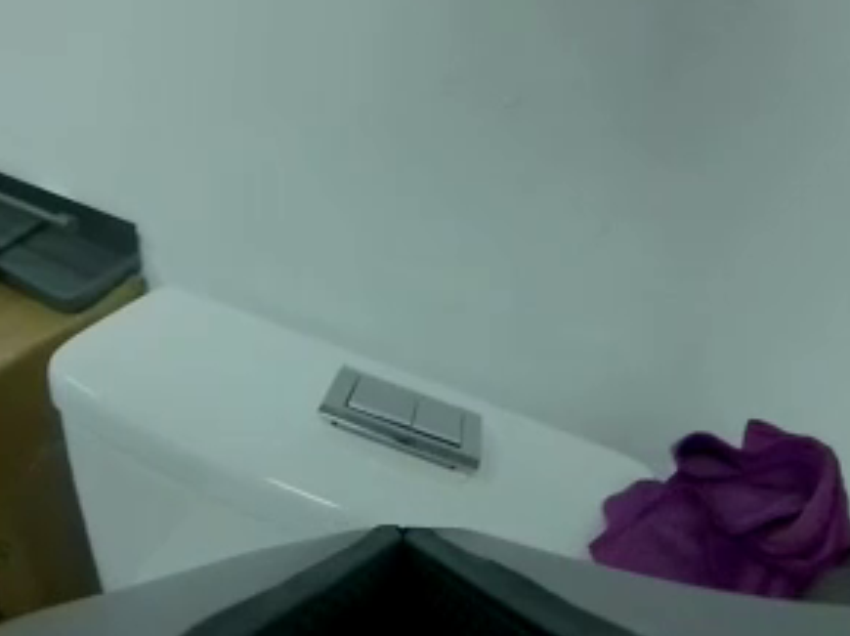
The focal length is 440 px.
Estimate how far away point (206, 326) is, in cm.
26.8
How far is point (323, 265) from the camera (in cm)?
38.0
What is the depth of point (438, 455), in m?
0.220
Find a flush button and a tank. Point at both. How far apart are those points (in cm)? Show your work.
Flush button: pixel (405, 417), depth ≈ 23.1 cm
Tank: pixel (191, 417), depth ≈ 20.1 cm
Gap in the image plane ≈ 10.5 cm
Depth gap = 23.1 - 20.1 = 3.0 cm
Straight-line distance = √(gap in the image plane² + depth gap²) = √(10.5² + 3.0²) = 10.9 cm
